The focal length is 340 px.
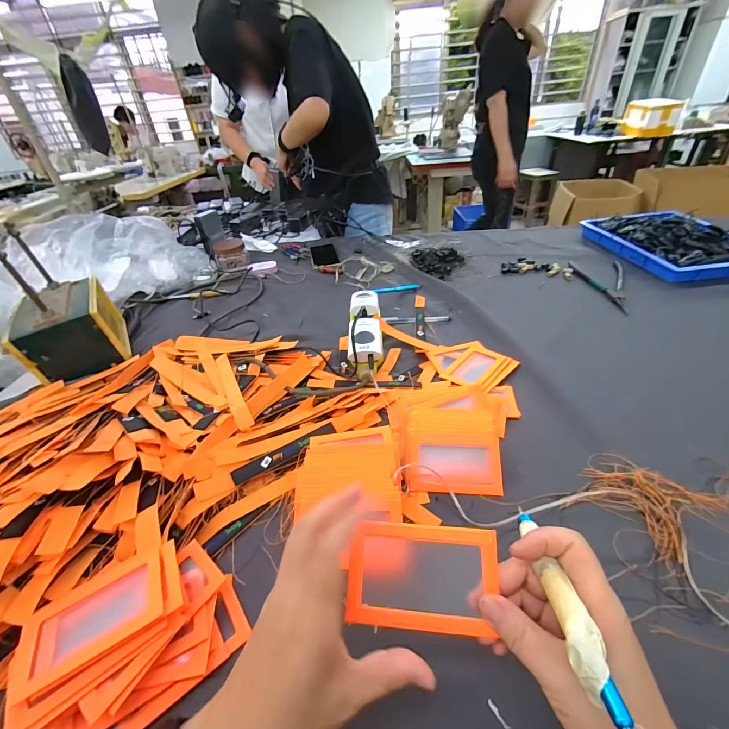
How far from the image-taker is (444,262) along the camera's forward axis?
87.1 centimetres

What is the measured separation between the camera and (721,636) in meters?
0.275

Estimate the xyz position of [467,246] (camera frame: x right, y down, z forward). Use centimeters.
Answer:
(28.7, -32.6, 95.0)

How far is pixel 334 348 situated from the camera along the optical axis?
0.627 meters

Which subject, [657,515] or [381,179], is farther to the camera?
[381,179]

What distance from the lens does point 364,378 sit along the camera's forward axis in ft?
1.802

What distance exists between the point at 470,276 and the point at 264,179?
1.069 m

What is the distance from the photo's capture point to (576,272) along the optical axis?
77.7 centimetres

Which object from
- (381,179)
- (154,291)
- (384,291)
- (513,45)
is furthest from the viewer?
(513,45)

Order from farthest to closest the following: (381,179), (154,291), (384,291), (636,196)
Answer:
1. (636,196)
2. (381,179)
3. (154,291)
4. (384,291)

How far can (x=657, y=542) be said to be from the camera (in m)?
0.333

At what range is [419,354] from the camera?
603 mm

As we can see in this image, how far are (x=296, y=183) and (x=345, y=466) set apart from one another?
3.618ft

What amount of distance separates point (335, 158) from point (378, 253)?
32.0 centimetres

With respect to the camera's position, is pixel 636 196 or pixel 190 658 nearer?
pixel 190 658

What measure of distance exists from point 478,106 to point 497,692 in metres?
2.055

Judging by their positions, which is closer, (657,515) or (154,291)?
(657,515)

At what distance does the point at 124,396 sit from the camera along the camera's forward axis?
0.484m

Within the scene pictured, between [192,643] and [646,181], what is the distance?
2915 millimetres

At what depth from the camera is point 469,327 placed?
0.670m

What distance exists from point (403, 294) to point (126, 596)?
0.658 meters

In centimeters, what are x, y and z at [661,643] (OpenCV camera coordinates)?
(24.4, 22.9, 28.1)

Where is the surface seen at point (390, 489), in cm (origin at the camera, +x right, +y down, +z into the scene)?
(2.7, 13.2, 36.4)
